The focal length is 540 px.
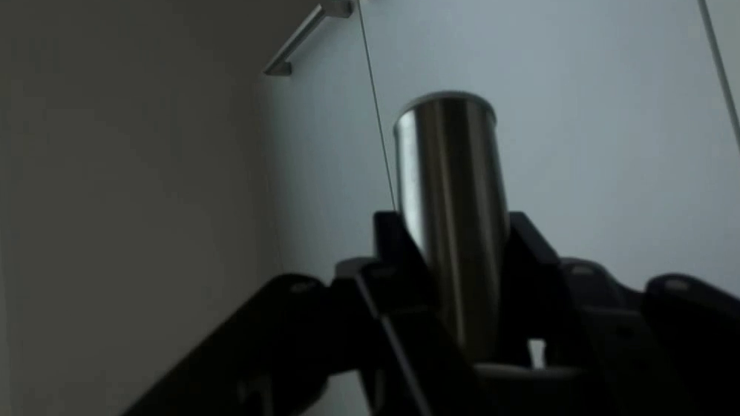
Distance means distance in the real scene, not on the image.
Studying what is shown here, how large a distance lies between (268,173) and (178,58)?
0.695ft

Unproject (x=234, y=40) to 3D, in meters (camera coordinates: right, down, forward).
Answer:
(-0.208, -0.257, 0.817)

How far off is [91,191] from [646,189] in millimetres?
640

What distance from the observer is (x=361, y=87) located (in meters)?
0.560

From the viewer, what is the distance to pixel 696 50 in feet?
0.930

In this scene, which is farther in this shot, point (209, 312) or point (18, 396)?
point (209, 312)

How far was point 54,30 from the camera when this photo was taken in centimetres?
69.6

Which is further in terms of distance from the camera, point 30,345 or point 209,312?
point 209,312

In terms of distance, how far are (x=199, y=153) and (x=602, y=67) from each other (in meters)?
0.584

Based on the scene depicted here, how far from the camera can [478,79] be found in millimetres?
419

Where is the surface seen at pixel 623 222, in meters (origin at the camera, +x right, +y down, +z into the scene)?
(0.147, 0.008, 0.325)

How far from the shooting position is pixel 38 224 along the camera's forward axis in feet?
2.156

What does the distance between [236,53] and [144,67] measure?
0.138 m

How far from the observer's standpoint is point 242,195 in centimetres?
79.3

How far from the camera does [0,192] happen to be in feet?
2.105

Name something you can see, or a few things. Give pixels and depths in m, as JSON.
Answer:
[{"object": "silver salt shaker", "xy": [451, 164], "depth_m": 0.149}]

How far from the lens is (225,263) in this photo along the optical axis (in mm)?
766

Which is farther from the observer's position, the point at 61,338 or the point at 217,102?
the point at 217,102
